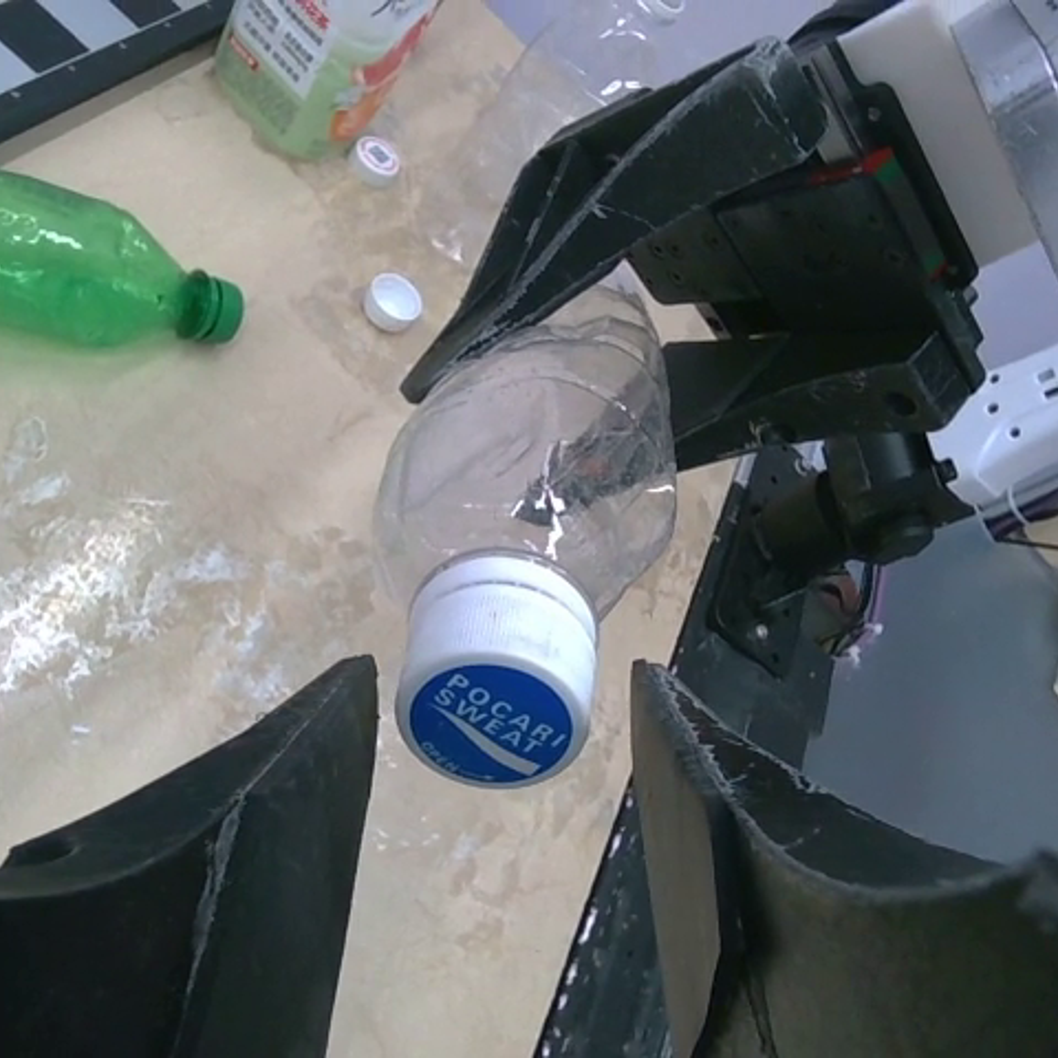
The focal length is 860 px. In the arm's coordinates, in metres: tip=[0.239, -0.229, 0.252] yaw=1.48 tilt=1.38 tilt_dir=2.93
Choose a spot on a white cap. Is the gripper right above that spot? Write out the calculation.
White cap: at (497, 688)
Spot straight below the gripper: (500, 677)
Gap right in the image ≈ -0.011 m
Gap up in the image ≈ -0.010 m
Image right, in the arm's axes = (cos(yaw), sin(yaw)) = (cos(1.48), sin(1.48)) = (0.091, 0.996)
Image up, in the arm's axes = (-sin(yaw), cos(yaw)) = (-0.996, 0.091)
Move = gap right · image right + gap up · image up = -0.011 · (0.091, 0.996) + (-0.010) · (-0.996, 0.091) = (0.009, -0.012) m
Target = tip + move = (0.239, -0.229) + (0.009, -0.012) = (0.248, -0.241) m
Length of the move = √(0.009² + (-0.012)²) = 0.015 m
Lined up (within 0.02 m)? 0.015 < 0.02, so yes
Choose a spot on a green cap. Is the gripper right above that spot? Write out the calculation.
Green cap: at (212, 303)
Spot straight below the gripper: (500, 677)
Gap right in the image ≈ -0.037 m
Gap up in the image ≈ 0.234 m
Image right, in the arm's axes = (cos(yaw), sin(yaw)) = (cos(1.48), sin(1.48)) = (0.091, 0.996)
Image up, in the arm's axes = (-sin(yaw), cos(yaw)) = (-0.996, 0.091)
Move = gap right · image right + gap up · image up = -0.037 · (0.091, 0.996) + 0.234 · (-0.996, 0.091) = (-0.236, -0.016) m
Target = tip + move = (0.239, -0.229) + (-0.236, -0.016) = (0.003, -0.245) m
Length of the move = √((-0.236)² + (-0.016)²) = 0.237 m
Lined up (within 0.02 m)? 0.237 ≥ 0.02, so no
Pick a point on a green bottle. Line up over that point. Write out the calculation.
Green bottle: at (16, 252)
Spot straight below the gripper: (500, 677)
Gap right in the image ≈ -0.112 m
Gap up in the image ≈ 0.203 m
Image right, in the arm's axes = (cos(yaw), sin(yaw)) = (cos(1.48), sin(1.48)) = (0.091, 0.996)
Image up, in the arm's axes = (-sin(yaw), cos(yaw)) = (-0.996, 0.091)
Move = gap right · image right + gap up · image up = -0.112 · (0.091, 0.996) + 0.203 · (-0.996, 0.091) = (-0.212, -0.093) m
Target = tip + move = (0.239, -0.229) + (-0.212, -0.093) = (0.027, -0.322) m
Length of the move = √((-0.212)² + (-0.093)²) = 0.232 m
Lined up to begin with (within 0.02 m)? 0.232 ≥ 0.02, so no
